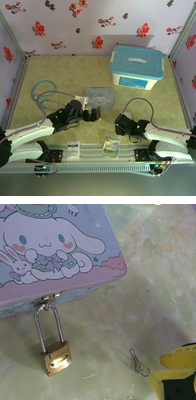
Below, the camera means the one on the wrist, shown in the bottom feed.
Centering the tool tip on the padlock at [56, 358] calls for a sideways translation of 3.8 cm to the left.
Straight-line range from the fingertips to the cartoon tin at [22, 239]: 11.1 cm.
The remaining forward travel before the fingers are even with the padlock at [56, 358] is 7.4 cm.
